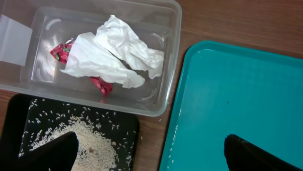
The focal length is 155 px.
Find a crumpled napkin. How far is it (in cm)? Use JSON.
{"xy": [109, 56], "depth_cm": 30.8}
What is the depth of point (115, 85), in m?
0.337
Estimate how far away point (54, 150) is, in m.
0.073
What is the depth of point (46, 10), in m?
0.345
